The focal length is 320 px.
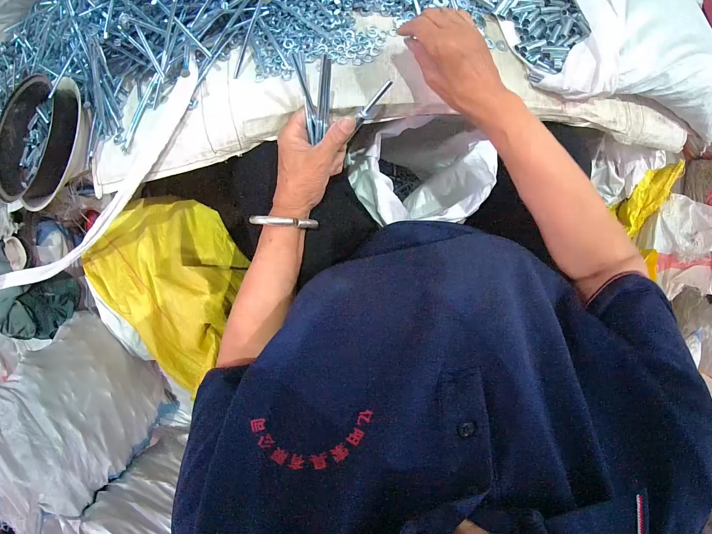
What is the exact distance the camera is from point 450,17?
230 millimetres

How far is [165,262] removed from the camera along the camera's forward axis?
1.467 feet

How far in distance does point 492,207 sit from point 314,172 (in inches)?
11.89

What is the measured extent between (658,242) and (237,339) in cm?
92.6

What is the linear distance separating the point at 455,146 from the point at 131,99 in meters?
0.555

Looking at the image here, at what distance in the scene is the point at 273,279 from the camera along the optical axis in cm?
33.8

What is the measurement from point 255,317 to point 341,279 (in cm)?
10.8

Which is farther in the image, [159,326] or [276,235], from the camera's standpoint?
[159,326]

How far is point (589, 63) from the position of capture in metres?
0.274

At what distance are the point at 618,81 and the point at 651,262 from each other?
406 millimetres

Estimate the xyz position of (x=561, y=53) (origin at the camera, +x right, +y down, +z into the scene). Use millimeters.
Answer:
(277, -293, 299)

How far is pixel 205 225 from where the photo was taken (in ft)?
1.672

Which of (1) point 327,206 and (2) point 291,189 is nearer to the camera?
(2) point 291,189

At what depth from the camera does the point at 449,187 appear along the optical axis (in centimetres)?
55.3

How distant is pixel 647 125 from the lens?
349mm

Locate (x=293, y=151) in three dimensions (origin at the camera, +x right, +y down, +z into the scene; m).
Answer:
(-0.069, -0.123, 0.325)

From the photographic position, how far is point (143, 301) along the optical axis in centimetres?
43.0

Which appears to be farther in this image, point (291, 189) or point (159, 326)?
point (159, 326)

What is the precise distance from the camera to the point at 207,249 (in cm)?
49.0

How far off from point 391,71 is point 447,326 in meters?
0.300

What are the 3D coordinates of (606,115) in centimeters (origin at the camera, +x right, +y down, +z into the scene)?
(39.3, -23.9, 34.9)
